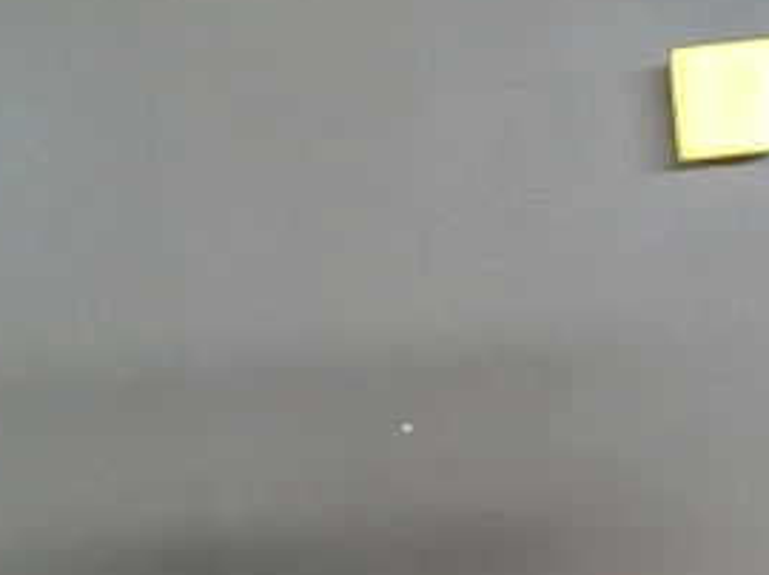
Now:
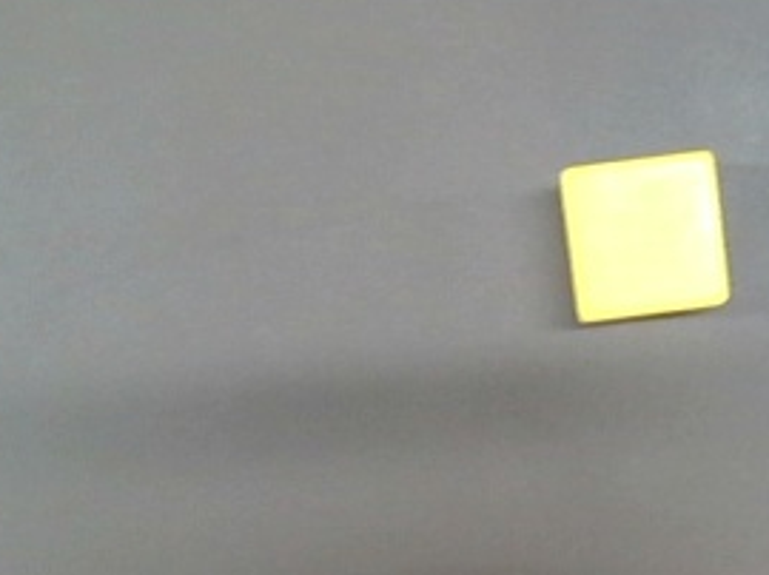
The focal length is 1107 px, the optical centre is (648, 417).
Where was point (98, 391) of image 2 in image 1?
[316, 212]
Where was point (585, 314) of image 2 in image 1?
[683, 154]
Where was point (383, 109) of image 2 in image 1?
[533, 6]
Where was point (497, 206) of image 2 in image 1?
[614, 80]
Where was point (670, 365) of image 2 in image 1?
[737, 200]
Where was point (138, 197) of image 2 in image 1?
[350, 68]
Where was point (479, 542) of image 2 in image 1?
[595, 328]
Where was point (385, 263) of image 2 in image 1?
[532, 120]
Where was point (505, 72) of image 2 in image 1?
out of view
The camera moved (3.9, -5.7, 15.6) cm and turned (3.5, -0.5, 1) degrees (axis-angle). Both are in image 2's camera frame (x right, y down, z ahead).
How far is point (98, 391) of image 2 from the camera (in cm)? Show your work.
Match in image 1: (316, 212)
Lens distortion: small
Corrected for the turn = (316, 212) rotated by (-3.5, 0.5, -1) degrees = (327, 287)
Parallax in x = 327 − 98 = 229 px
Pixels from centre = 327 − 648 = -321 px
Depth = (focal length × move right − pixels from centre × move ahead) / parallax = (1107 × 3.9 − (-321) × 15.6) / 229 = (4317.3 − (-5007.6)) / 229 = 9324.9 / 229 = 40.7 cm
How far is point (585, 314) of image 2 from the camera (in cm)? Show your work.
Match in image 1: (683, 154)
Lens distortion: small
Corrected for the turn = (683, 154) rotated by (-3.5, 0.5, -1) degrees = (688, 224)
Parallax in x = 688 − 585 = 103 px
Pixels from centre = 688 − 648 = 40 px
Depth = (focal length × move right − pixels from centre × move ahead) / parallax = (1107 × 3.9 − 40 × 15.6) / 103 = (4317.3 − 624) / 103 = 3693.3 / 103 = 35.9 cm
